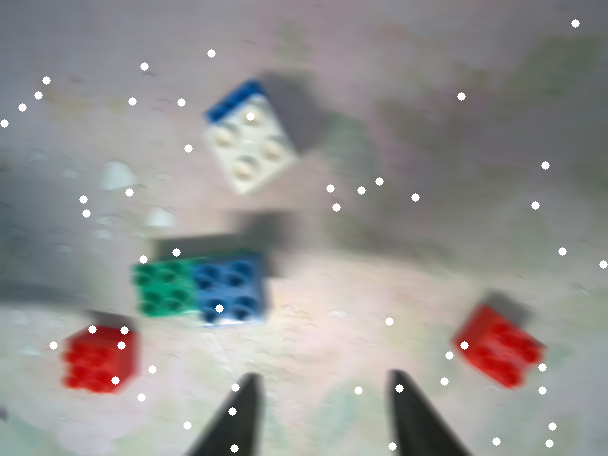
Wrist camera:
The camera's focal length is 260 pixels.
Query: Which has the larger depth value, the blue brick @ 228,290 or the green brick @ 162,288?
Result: green brick
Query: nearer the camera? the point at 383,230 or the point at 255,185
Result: point at 255,185
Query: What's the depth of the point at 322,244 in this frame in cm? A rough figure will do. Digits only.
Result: 16
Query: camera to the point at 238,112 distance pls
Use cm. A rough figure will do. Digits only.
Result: 12
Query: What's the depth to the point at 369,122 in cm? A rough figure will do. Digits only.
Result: 15
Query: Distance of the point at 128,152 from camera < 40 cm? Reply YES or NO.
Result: YES
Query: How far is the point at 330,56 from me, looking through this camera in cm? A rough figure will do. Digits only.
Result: 15
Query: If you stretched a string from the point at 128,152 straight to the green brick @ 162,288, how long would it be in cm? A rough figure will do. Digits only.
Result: 9
